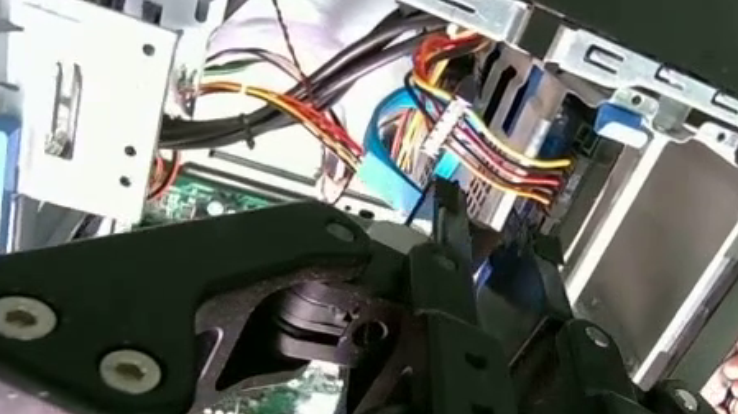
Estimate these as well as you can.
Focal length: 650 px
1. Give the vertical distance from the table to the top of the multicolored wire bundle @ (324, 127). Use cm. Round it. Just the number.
7
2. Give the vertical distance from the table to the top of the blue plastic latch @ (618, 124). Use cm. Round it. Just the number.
16
